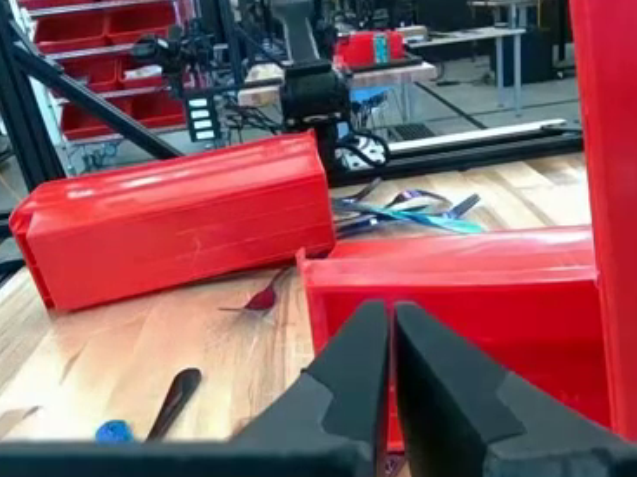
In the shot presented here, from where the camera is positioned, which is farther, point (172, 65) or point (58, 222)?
point (172, 65)

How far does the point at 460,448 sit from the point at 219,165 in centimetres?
50.1

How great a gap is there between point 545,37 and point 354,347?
4664 millimetres

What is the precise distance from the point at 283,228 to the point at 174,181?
11.0cm

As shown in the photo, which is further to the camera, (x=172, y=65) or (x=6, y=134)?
(x=172, y=65)

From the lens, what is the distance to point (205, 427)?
0.360 m

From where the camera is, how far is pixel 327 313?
29.8cm

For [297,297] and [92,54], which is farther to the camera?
[92,54]

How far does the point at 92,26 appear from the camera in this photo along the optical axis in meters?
4.666

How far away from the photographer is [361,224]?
61.1 cm

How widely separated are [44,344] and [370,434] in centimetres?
49.1

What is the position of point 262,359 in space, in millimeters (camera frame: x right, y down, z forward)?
(-40, 89, 418)

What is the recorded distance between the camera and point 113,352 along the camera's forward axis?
0.457 metres

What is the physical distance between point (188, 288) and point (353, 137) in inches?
12.74

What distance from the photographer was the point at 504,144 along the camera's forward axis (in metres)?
0.760

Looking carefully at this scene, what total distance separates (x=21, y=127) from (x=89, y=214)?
12.13 inches

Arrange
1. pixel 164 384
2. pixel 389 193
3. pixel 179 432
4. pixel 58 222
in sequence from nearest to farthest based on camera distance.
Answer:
pixel 179 432, pixel 164 384, pixel 58 222, pixel 389 193

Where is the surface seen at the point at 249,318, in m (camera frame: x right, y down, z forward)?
(-0.057, 0.066, 0.474)

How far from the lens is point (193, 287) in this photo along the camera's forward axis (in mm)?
543

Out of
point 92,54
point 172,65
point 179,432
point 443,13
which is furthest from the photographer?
point 92,54

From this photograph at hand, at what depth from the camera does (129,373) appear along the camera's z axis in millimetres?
428

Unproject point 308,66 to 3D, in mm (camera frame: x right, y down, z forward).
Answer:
(-12, -208, 682)

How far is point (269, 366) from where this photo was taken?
407 millimetres
